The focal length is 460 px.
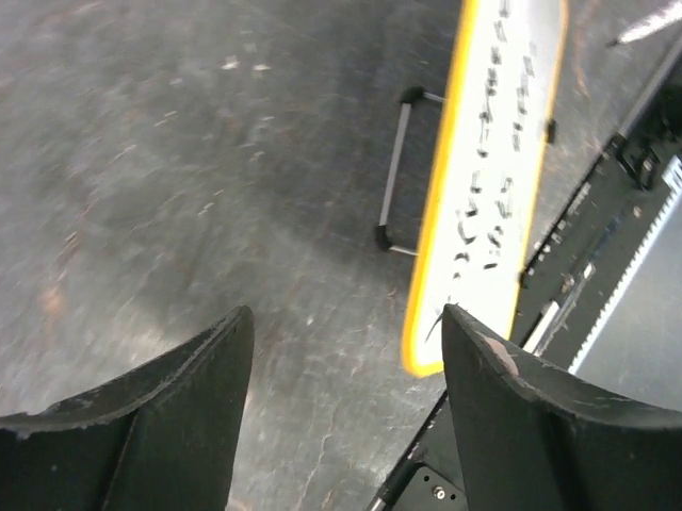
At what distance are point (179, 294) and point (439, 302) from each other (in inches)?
8.84

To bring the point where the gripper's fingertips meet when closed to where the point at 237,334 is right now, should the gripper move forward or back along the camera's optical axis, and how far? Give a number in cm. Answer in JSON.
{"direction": "back", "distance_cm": 2.2}

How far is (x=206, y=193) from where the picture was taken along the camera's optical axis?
0.379 m

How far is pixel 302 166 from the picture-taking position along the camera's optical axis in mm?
405

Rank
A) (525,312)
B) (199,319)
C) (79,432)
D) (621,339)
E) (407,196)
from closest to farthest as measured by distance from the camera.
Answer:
(79,432), (199,319), (407,196), (525,312), (621,339)

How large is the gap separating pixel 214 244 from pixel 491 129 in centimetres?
23.2

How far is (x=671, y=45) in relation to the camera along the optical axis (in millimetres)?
554

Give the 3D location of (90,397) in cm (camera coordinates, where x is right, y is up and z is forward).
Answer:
(-4.5, -2.5, 8.2)

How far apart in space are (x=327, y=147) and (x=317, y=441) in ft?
0.874

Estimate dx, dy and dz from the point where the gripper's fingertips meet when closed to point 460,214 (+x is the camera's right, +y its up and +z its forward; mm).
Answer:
(65, 42, 106)

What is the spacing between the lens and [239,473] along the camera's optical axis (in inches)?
15.62

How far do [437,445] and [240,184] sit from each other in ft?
1.046

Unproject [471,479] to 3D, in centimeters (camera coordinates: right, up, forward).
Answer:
(3.2, -5.6, 11.3)

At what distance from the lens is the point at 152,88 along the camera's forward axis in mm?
363

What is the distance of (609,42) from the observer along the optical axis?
1.706ft

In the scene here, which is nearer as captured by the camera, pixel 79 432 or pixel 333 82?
pixel 79 432

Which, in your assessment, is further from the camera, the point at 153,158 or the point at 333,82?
the point at 333,82

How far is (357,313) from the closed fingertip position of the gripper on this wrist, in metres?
0.281

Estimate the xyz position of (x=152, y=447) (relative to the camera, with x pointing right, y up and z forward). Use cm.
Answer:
(-3.1, -3.1, 7.5)

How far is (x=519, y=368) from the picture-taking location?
0.303ft

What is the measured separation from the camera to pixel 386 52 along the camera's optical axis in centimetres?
42.8

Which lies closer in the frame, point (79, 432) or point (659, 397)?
point (79, 432)

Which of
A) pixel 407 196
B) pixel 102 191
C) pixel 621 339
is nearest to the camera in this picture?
pixel 102 191

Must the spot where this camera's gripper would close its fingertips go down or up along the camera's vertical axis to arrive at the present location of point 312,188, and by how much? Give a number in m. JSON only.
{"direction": "up", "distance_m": 0.078}

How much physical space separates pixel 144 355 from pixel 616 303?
0.513m

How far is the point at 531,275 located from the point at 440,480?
0.765 ft

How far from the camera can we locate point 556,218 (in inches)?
19.84
